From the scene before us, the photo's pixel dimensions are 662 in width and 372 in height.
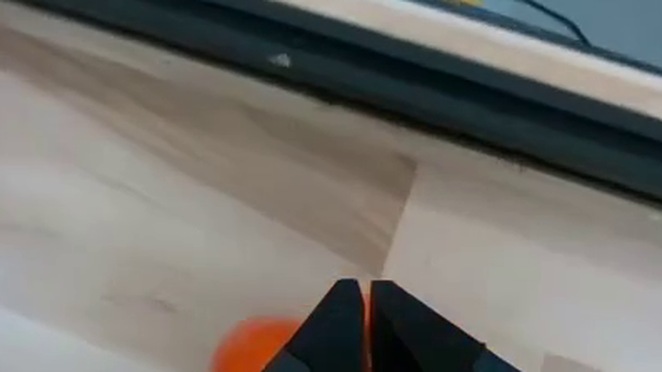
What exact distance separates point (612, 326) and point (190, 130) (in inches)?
5.73

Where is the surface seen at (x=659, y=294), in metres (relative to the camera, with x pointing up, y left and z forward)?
(-0.033, -0.100, 0.165)

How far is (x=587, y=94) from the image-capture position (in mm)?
173

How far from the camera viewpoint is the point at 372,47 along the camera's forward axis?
165mm

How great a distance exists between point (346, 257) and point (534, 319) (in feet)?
0.20

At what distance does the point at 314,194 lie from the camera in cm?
17.4

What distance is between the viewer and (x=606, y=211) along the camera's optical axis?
170mm

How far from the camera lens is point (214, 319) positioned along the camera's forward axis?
0.545 feet

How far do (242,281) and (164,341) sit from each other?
3.0 centimetres

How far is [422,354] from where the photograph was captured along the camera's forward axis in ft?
0.24

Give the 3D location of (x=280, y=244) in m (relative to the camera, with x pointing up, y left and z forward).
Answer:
(-0.018, 0.016, 0.171)

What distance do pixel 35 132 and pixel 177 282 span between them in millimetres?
71

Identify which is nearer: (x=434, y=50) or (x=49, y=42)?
(x=434, y=50)

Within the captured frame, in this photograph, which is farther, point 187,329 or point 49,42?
point 49,42

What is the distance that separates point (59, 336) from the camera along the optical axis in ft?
0.54

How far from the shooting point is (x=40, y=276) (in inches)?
6.69

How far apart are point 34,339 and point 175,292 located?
0.05m

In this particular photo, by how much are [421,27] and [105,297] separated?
13.2cm

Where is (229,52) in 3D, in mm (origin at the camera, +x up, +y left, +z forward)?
(41, 31, 168)

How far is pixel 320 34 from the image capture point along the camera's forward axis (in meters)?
0.17
